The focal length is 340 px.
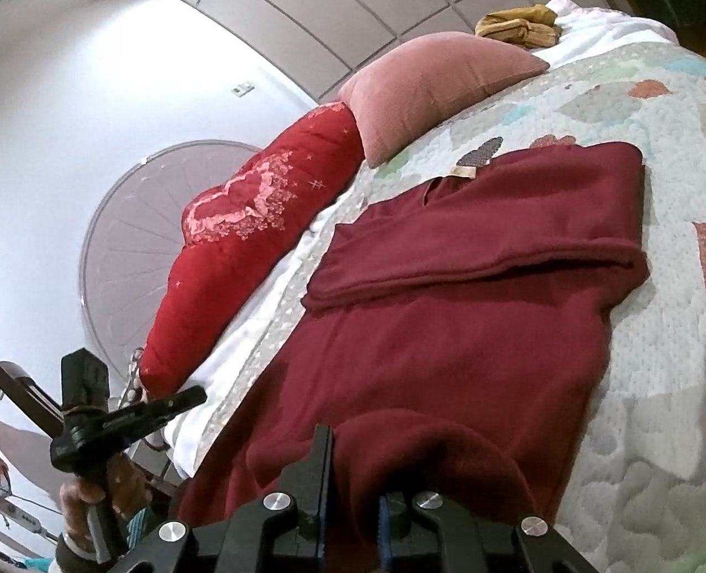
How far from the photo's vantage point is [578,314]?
160 mm

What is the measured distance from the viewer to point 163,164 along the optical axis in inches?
58.87

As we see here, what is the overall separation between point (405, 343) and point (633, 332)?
0.545 feet

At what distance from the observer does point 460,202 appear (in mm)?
314

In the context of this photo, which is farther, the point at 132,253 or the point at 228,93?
the point at 228,93

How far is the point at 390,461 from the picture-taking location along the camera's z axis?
79mm

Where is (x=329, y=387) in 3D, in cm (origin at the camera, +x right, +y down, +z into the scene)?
(-2.1, 8.8, 28.9)

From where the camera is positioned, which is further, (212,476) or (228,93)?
(228,93)

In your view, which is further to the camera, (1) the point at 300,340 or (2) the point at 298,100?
(2) the point at 298,100

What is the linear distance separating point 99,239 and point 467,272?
1604mm

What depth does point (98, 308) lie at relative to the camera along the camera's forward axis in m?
1.199

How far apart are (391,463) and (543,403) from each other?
10.7cm

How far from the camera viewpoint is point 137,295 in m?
1.321

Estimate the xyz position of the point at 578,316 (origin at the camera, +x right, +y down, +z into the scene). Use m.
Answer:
(0.126, 0.011, 0.160)

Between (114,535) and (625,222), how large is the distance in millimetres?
481

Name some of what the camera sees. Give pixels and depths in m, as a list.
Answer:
- dark red knit garment (451, 343): 0.224 m
- dusty-pink ribbed pillow (428, 78): 0.529 m
- small tan label (462, 170): 0.384 m
- red embroidered cushion (252, 244): 0.665 m

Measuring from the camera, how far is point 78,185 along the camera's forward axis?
1234 mm

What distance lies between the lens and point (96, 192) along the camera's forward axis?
128.7 centimetres
